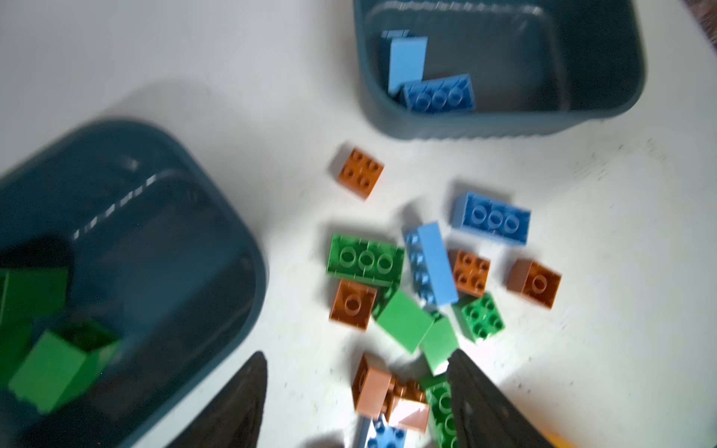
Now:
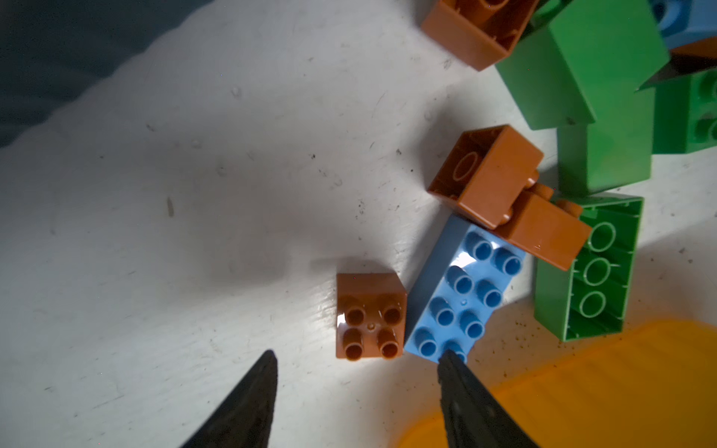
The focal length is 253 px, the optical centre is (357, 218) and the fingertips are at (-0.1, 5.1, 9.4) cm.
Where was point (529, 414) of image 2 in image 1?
out of view
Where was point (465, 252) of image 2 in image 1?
[373, 430]
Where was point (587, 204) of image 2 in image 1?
[430, 386]
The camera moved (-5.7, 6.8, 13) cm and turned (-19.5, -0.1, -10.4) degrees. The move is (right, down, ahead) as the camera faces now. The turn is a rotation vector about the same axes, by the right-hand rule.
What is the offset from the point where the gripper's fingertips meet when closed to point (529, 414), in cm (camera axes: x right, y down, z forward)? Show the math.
In image 1: out of view, so can't triangulate
Estimated depth ≈ 13.1 cm
Right of the camera ≈ 9.0 cm
Down from the camera ≈ 9.6 cm
Offset = (right, down, depth) - fingertips = (9.0, 9.6, 13.1) - (-0.1, 5.1, 9.4) = (9.1, 4.5, 3.7) cm
Would the fingertips close on that exact spot? no
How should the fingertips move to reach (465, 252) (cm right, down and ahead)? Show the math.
In image 1: (373, 430)
Lens distortion: small
With the camera's turn undone = (373, 430) rotated by (19.5, 0.1, 10.4) degrees = (346, 312)
Disparity in x = 346 - 465 = -119 px
Pixels from centre = 346 - 357 = -11 px
Depth = (focal length × move right - pixels from centre × move ahead) / disparity = (253 × (-5.7) - (-11) × 13) / (-119) = (-1442.1 - (-143)) / (-119) = -1299.1 / (-119) = 10.9 cm
Right of the camera = (x - centre x) × depth / focal length = (465 - 357) × 10.9 / 253 = 4.7 cm
Down from the camera = (y - centre y) × depth / focal length = (252 - 218) × 10.9 / 253 = 1.5 cm
Offset = (right, down, depth) - fingertips = (4.7, 1.5, 10.9) - (-0.1, 5.1, 9.4) = (4.8, -3.6, 1.5) cm
Would the fingertips close on that exact spot? no
